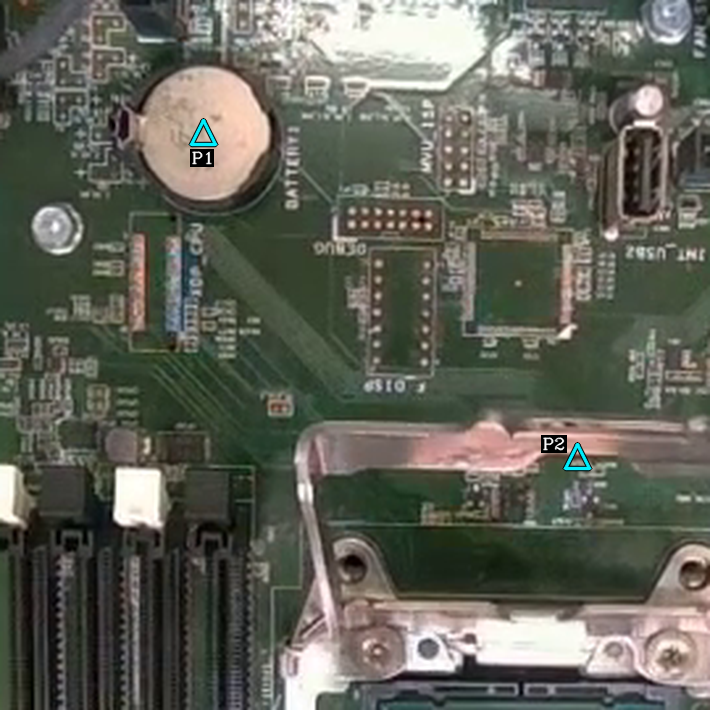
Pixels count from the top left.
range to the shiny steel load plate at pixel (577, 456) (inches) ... 7
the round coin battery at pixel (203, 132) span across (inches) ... 1
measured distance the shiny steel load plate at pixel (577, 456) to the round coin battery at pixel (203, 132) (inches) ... 3
